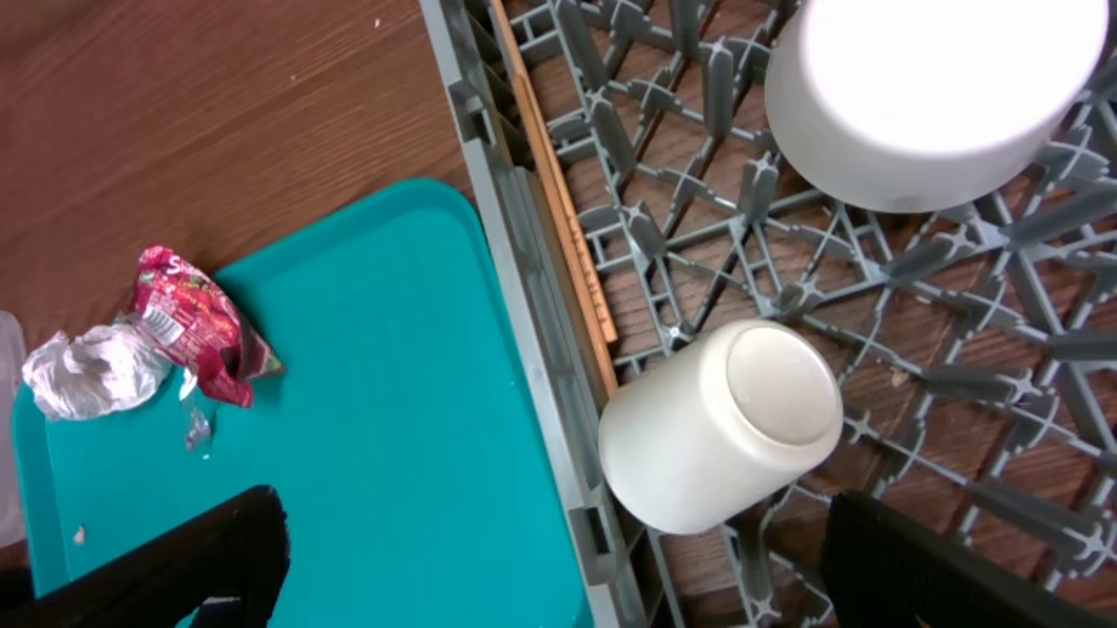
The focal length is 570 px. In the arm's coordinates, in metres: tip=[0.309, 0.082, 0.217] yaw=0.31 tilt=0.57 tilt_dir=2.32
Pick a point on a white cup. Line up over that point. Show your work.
White cup: pixel (723, 421)
Where the gripper would land: (640, 432)
Gap right in the image ~ 0.029 m
Gap up in the image ~ 0.006 m
Image right, in the arm's axes = (cos(yaw), sin(yaw)) = (cos(0.31), sin(0.31)) = (0.952, 0.305)
Image up, in the arm's axes = (-sin(yaw), cos(yaw)) = (-0.305, 0.952)
Move = gap right * image right + gap up * image up = 0.029 * (0.952, 0.305) + 0.006 * (-0.305, 0.952) = (0.026, 0.015) m
Target = tip + move = (0.309, 0.082) + (0.026, 0.015) = (0.335, 0.097) m
Distance to move = sqrt(0.026**2 + 0.015**2) = 0.030 m
Lined up to begin with (within 0.02 m)? 0.030 >= 0.02, so no
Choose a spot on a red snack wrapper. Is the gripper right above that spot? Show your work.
Red snack wrapper: pixel (187, 320)
Where the gripper would land: (640, 432)
Gap right in the image ~ -0.311 m
Gap up in the image ~ 0.050 m
Image right, in the arm's axes = (cos(yaw), sin(yaw)) = (cos(0.31), sin(0.31)) = (0.952, 0.305)
Image up, in the arm's axes = (-sin(yaw), cos(yaw)) = (-0.305, 0.952)
Move = gap right * image right + gap up * image up = -0.311 * (0.952, 0.305) + 0.050 * (-0.305, 0.952) = (-0.311, -0.047) m
Target = tip + move = (0.309, 0.082) + (-0.311, -0.047) = (-0.002, 0.035) m
Distance to move = sqrt((-0.311)**2 + (-0.047)**2) = 0.315 m
Lined up (within 0.02 m)? 0.315 >= 0.02, so no
